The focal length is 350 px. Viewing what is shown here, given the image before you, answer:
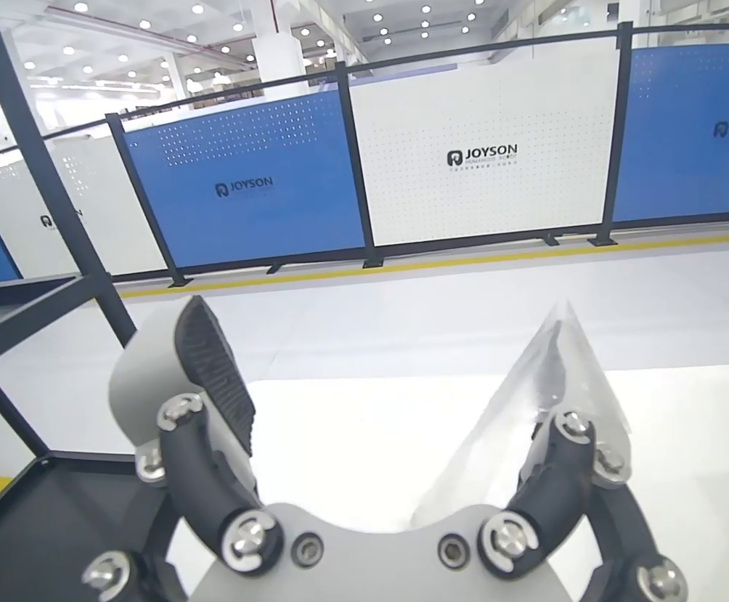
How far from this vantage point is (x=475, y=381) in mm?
354

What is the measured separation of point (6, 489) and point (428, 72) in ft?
7.342

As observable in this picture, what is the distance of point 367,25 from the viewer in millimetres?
4575

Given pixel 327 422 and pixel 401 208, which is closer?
pixel 327 422

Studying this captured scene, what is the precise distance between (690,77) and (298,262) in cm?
249.5

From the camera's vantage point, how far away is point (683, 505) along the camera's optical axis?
20.9 cm

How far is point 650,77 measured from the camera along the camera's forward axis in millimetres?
1653

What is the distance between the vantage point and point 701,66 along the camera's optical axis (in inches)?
62.14

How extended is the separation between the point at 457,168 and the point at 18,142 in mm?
1985

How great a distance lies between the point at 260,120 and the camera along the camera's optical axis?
6.682 ft

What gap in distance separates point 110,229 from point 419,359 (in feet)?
7.863

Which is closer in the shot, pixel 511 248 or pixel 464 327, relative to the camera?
pixel 464 327

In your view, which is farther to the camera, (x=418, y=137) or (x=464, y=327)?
(x=418, y=137)

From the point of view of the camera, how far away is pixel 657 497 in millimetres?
218

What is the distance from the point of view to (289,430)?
34.4 centimetres

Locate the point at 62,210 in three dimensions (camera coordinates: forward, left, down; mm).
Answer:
(403, 351, -104)

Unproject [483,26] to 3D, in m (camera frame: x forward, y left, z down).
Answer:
(4.373, -1.550, -3.603)

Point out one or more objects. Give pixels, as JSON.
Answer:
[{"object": "thin transparent film strip", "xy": [547, 387]}]
